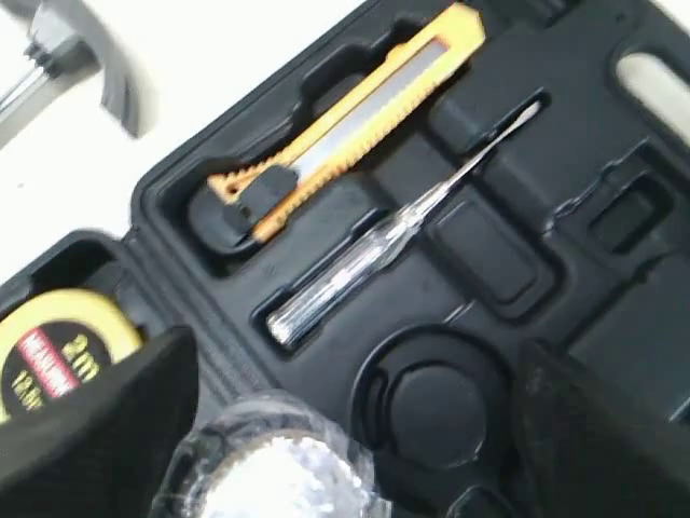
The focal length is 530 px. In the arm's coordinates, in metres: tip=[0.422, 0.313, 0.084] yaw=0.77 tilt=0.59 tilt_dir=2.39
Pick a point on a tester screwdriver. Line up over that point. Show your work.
Tester screwdriver: pixel (399, 231)
Where the gripper would land: (349, 379)
Error right in the image ≈ 0.019 m
Error up in the image ≈ 0.057 m
Image right, in the arm's axes = (cos(yaw), sin(yaw)) = (cos(0.77), sin(0.77)) = (0.718, 0.696)
Image up, in the arm's axes = (-sin(yaw), cos(yaw)) = (-0.696, 0.718)
Move = error right * image right + error up * image up = 0.019 * (0.718, 0.696) + 0.057 * (-0.696, 0.718) = (-0.026, 0.054) m
Target = tip + move = (0.422, 0.313) + (-0.026, 0.054) = (0.396, 0.367) m
Distance to move = sqrt((-0.026)^2 + 0.054^2) = 0.060 m
Lined up already (within 0.02 m)? 0.060 >= 0.02, so no
